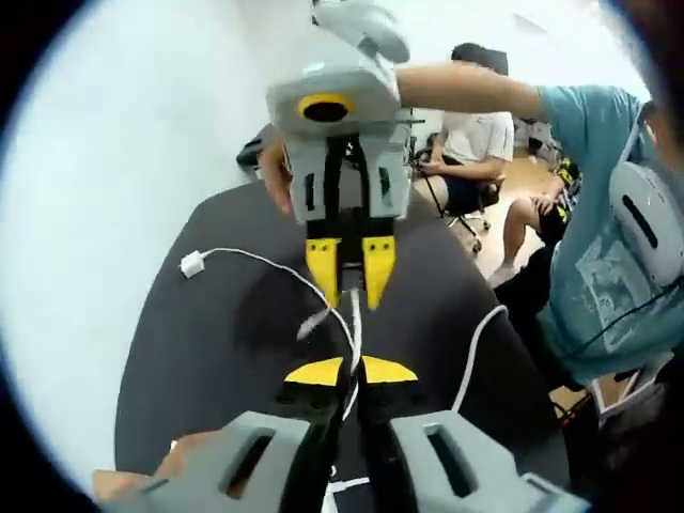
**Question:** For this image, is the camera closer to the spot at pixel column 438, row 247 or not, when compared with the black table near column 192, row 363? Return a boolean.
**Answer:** false

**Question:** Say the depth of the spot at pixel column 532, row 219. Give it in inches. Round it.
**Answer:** 29in

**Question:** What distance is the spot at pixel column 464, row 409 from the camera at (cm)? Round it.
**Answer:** 18cm

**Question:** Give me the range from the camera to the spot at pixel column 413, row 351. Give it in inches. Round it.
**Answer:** 10in

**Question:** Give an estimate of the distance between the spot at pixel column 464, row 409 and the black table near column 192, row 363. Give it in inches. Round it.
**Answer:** 15in

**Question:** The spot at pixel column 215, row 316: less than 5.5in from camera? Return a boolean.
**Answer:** false

